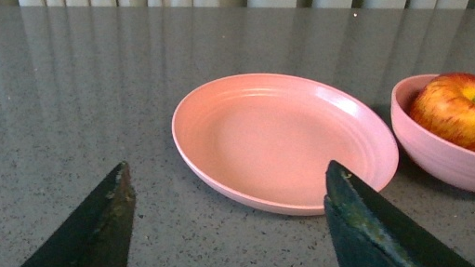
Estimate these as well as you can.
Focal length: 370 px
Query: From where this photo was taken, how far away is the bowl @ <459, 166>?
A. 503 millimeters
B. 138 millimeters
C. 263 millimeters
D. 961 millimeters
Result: C.
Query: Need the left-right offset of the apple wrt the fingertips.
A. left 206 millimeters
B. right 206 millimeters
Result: B.
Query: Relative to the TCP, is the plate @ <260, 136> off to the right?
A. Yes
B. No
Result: A.
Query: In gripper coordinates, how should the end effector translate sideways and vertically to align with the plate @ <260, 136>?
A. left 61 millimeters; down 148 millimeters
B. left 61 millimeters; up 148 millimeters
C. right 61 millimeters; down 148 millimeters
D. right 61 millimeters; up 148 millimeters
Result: C.
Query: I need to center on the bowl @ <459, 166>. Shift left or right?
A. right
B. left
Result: A.
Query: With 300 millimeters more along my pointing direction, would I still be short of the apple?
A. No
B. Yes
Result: A.
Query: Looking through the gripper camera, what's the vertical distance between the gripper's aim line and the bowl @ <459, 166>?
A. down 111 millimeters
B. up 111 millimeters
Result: A.
